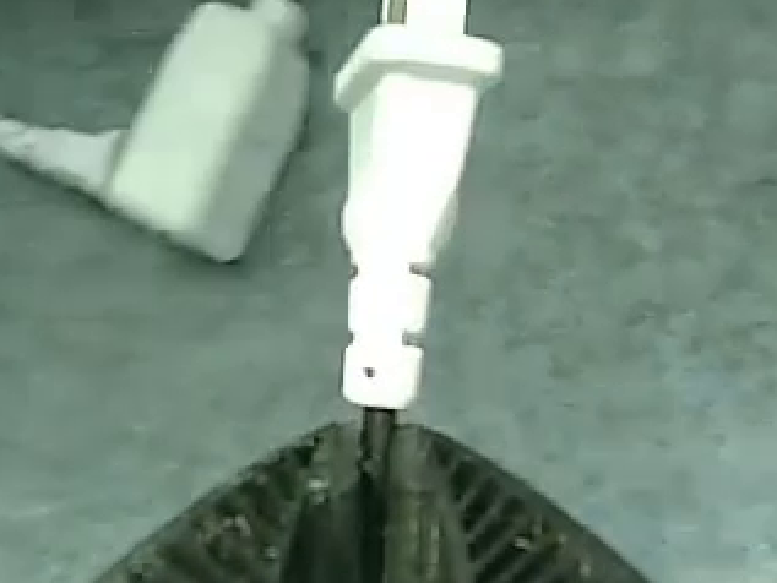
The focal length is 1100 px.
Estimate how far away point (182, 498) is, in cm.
23.8
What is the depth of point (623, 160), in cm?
24.7
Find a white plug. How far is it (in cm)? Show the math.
Pixel: (194, 167)
Edges: (103, 204), (198, 8)
Size in pixels = sqrt((198 - 103)**2 + (204 - 8)**2) = 218 px
True size ~ 4.4 cm
Depth = focal length * true size / size in pixels = 1100 * 4.4 / 218 = 22.2 cm
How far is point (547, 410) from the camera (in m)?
0.238
